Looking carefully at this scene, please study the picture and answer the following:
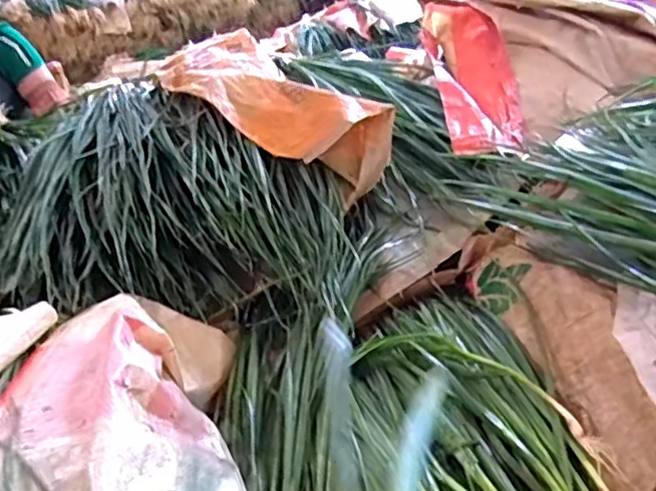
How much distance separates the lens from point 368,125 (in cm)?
84.1

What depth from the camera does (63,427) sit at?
495 millimetres

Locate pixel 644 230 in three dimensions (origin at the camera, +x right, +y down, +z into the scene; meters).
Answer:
(0.309, -0.014, 0.626)

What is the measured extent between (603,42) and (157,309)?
856mm

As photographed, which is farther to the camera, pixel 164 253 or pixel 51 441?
pixel 164 253

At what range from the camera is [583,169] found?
70.3 cm

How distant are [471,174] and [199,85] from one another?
396 mm

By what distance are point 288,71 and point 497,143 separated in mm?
361

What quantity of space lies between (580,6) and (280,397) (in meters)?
0.894

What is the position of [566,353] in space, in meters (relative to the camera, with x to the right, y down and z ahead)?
(0.231, 0.105, 0.623)

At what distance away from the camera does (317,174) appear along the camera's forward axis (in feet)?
2.697

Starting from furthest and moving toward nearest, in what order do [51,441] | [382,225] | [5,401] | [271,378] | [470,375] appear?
[382,225] → [271,378] → [470,375] → [5,401] → [51,441]

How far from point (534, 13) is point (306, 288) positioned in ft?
2.628

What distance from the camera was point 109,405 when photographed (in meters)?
0.485

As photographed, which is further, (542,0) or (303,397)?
(542,0)

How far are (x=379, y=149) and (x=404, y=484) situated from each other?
560 mm

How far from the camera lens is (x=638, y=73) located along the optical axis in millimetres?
1039

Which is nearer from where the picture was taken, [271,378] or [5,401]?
[5,401]

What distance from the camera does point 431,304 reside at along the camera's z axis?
75.6 cm

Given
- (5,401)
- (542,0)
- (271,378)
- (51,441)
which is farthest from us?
(542,0)

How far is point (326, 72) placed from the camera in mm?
1045

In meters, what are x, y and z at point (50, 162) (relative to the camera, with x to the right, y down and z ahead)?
(-0.390, -0.116, 0.902)

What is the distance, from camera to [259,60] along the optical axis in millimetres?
1037
